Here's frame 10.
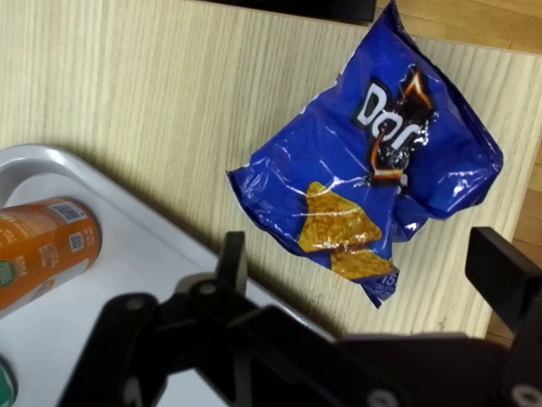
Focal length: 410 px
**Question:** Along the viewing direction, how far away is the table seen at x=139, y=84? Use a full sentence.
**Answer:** The distance from the camera to the table seen at x=139, y=84 is 27.6 centimeters.

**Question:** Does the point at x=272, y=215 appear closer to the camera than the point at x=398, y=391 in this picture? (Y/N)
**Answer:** N

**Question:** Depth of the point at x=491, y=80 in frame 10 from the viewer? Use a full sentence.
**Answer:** From the look of it, the point at x=491, y=80 in frame 10 is 24.4 centimeters from the camera.

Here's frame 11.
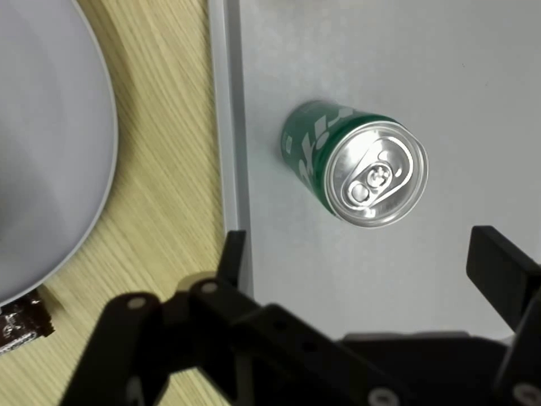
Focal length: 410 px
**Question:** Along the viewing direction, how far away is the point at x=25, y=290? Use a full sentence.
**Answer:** The camera is separated from the point at x=25, y=290 by 27.5 centimeters.

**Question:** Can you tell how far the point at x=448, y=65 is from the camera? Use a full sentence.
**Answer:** The point at x=448, y=65 sits 30.0 centimeters from the camera.

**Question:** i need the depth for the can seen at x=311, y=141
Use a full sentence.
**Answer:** From the viewpoint of this photo, the can seen at x=311, y=141 is 22.2 centimeters away.

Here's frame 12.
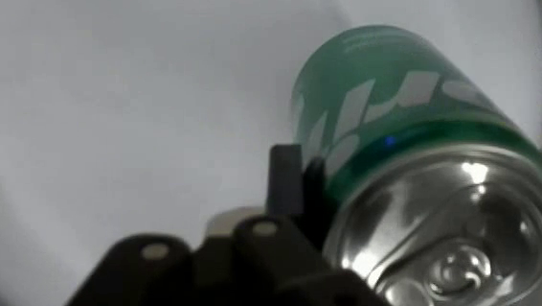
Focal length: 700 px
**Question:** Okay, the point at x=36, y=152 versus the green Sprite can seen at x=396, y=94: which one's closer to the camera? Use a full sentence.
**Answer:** Comparing the point at x=36, y=152 and the green Sprite can seen at x=396, y=94, the smaller distance from the camera belongs to the green Sprite can seen at x=396, y=94.

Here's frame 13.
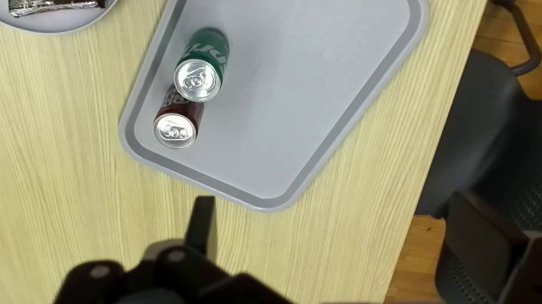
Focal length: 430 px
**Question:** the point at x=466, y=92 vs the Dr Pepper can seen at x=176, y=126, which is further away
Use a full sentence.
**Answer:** From the camera's viewpoint, the farther of the point at x=466, y=92 and the Dr Pepper can seen at x=176, y=126 is the point at x=466, y=92.

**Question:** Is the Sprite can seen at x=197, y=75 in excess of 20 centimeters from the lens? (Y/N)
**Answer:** Y

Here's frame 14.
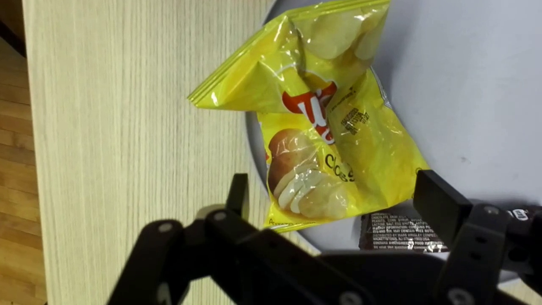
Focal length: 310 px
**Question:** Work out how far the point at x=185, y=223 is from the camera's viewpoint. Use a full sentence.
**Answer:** Looking through the camera, the point at x=185, y=223 is about 28.4 centimeters away.

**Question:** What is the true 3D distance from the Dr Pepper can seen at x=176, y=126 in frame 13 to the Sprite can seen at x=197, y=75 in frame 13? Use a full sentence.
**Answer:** The Euclidean distance from the Dr Pepper can seen at x=176, y=126 in frame 13 to the Sprite can seen at x=197, y=75 in frame 13 measures 7.3 centimeters.

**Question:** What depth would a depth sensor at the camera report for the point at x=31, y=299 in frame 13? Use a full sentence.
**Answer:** The point at x=31, y=299 in frame 13 appears at a camera distance of 88.8 centimeters.

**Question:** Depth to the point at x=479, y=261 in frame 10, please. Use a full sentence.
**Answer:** Measured from the camera, the point at x=479, y=261 in frame 10 is 15.1 centimeters away.

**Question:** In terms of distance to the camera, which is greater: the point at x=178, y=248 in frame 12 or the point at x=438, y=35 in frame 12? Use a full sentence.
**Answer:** Comparing the point at x=178, y=248 in frame 12 with the point at x=438, y=35 in frame 12, the object at greater depth is the point at x=438, y=35 in frame 12.

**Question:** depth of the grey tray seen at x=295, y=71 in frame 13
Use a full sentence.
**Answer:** The grey tray seen at x=295, y=71 in frame 13 appears at a camera distance of 60.6 centimeters.

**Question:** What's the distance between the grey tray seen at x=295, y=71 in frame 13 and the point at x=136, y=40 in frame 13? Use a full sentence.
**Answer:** The Euclidean distance from the grey tray seen at x=295, y=71 in frame 13 to the point at x=136, y=40 in frame 13 measures 22.1 centimeters.

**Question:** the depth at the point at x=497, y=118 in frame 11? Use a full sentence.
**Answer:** The estimated depth of the point at x=497, y=118 in frame 11 from the camera is 31.9 centimeters.

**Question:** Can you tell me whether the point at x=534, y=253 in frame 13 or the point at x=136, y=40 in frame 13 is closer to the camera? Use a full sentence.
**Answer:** Of the point at x=534, y=253 in frame 13 and the point at x=136, y=40 in frame 13, the camera is closer to the point at x=534, y=253 in frame 13.

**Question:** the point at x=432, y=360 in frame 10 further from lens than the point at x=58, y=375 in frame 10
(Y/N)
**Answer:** N

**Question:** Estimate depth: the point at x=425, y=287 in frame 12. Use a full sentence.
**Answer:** The point at x=425, y=287 in frame 12 appears at a camera distance of 13.9 centimeters.

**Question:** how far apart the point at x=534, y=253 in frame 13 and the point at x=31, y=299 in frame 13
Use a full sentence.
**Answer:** The 3D distance between the point at x=534, y=253 in frame 13 and the point at x=31, y=299 in frame 13 comes to 100.4 centimeters.

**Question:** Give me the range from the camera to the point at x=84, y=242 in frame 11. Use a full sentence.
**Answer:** Seen from the camera, the point at x=84, y=242 in frame 11 lies at a depth of 29.1 centimeters.

